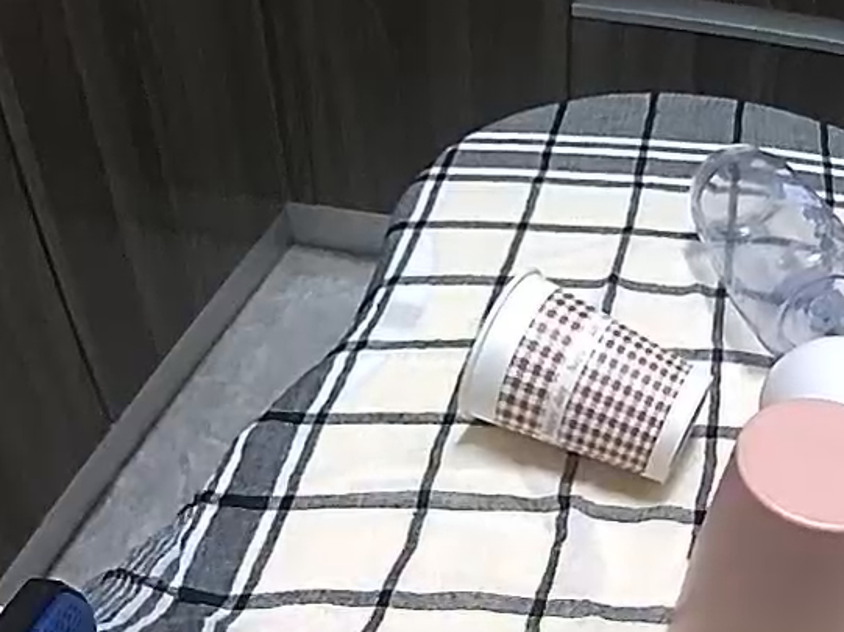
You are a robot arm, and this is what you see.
| gripper opening for the houndstooth paper cup at (553, 372) | 5.7 cm |
| the plain white cup at (838, 372) depth from viewpoint | 37.4 cm |
| the houndstooth paper cup at (553, 372) longest dimension | 9.4 cm |
| farther item, the houndstooth paper cup at (553, 372) vs the pink cup at (796, 548) | the houndstooth paper cup |
